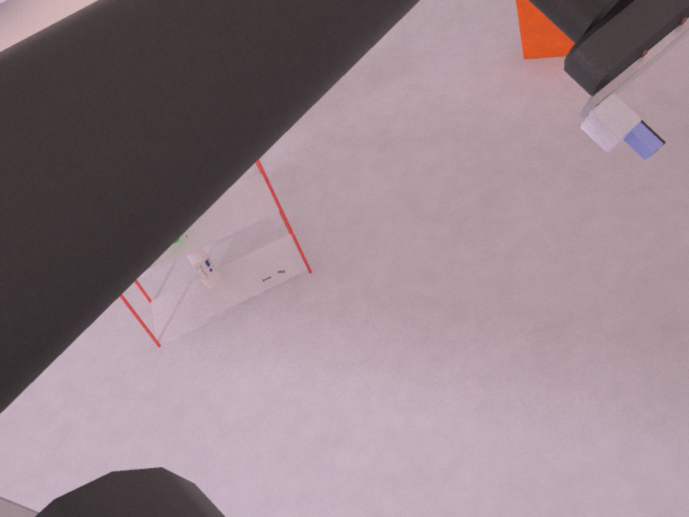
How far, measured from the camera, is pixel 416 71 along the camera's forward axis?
114.99 inches

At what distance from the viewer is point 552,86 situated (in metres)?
2.500

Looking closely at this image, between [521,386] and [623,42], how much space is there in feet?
4.278

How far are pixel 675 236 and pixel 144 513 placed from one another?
1.838 meters

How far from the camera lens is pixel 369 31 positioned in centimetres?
28.1

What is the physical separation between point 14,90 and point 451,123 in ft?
8.077

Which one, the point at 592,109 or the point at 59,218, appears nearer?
the point at 59,218

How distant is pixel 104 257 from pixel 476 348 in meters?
1.611

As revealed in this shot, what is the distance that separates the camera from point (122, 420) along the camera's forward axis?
1.913 meters

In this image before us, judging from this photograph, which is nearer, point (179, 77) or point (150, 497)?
point (179, 77)

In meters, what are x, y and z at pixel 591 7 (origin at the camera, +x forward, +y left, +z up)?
(0.392, -0.148, 0.151)

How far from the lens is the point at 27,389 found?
7.040 feet

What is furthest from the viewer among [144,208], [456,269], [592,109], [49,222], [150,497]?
[456,269]

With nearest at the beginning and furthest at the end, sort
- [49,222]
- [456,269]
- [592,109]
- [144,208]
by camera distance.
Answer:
[49,222] < [144,208] < [592,109] < [456,269]

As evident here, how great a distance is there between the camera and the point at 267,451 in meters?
1.674

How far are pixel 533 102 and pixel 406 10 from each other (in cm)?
229.1

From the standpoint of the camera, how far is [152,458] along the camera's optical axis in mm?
1774

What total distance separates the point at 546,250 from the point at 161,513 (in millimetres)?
1784

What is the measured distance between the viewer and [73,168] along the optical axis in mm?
162

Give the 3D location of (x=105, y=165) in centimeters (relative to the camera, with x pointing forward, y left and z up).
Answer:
(16.8, 6.2, 2.4)

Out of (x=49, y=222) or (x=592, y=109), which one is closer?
(x=49, y=222)

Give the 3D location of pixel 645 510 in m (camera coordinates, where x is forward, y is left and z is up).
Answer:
(1.296, -0.598, -0.501)

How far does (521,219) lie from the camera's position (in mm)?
2016
